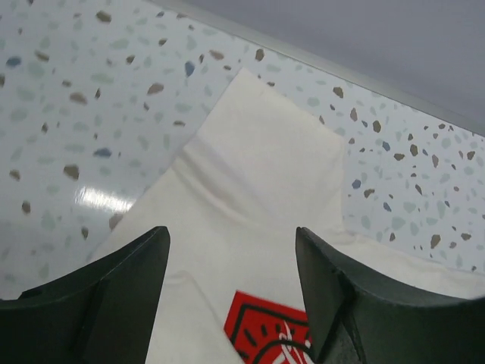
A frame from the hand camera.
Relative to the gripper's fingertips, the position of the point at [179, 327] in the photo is lower.
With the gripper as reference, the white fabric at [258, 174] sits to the right.
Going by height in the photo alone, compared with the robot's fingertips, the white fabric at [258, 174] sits higher.
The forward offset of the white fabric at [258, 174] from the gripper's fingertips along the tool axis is 7.3 in.
